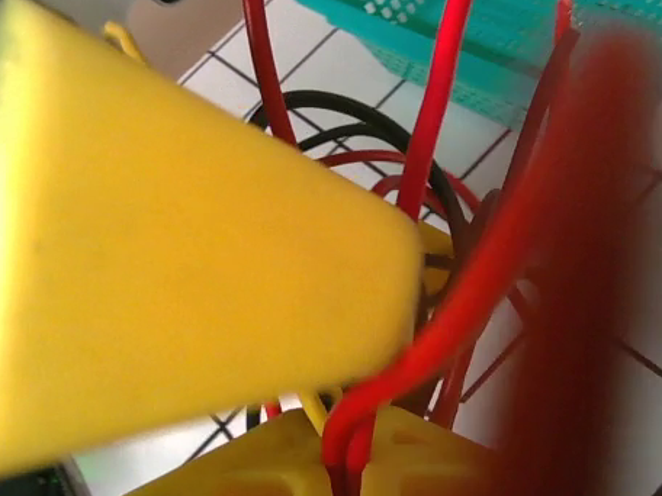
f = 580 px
Between pixel column 418, row 99 and pixel column 225, row 5, the nearer to the camera turns out to be pixel column 418, row 99.
The camera sees pixel column 121, row 399 at a depth of 43 mm.
Looking through the camera, pixel column 253, row 459 is about 75 mm away.
